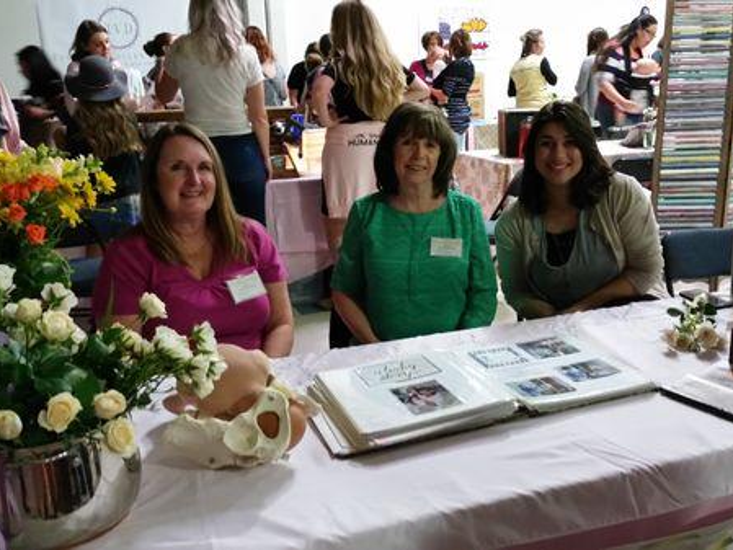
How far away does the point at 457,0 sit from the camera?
877 cm

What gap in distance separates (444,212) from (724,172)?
6.36 ft

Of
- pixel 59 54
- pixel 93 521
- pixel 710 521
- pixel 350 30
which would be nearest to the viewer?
pixel 93 521

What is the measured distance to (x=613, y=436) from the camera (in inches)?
47.5

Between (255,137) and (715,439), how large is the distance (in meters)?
2.72

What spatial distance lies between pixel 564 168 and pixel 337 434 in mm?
1210

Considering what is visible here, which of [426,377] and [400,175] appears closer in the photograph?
[426,377]

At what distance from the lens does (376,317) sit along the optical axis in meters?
2.21

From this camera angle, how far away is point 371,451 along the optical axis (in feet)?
3.88

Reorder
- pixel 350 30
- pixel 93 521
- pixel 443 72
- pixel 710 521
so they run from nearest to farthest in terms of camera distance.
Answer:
pixel 93 521
pixel 710 521
pixel 350 30
pixel 443 72

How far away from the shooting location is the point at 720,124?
341cm

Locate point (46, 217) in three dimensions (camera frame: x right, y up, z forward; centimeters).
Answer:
(-57, 10, 139)

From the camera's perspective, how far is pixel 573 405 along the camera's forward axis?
1313 millimetres

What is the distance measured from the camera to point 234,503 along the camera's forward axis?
1063 mm

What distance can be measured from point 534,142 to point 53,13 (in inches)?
232

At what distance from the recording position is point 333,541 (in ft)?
3.23

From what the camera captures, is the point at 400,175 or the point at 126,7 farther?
the point at 126,7

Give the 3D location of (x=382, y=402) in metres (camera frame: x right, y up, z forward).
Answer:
(0.03, -0.21, 1.29)

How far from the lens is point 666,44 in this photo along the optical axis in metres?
3.26

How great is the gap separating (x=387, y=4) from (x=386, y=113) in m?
5.60

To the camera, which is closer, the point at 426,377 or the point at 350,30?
the point at 426,377

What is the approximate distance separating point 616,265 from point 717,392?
0.86m

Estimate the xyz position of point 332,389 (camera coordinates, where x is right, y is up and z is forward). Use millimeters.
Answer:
(-60, -201, 1349)
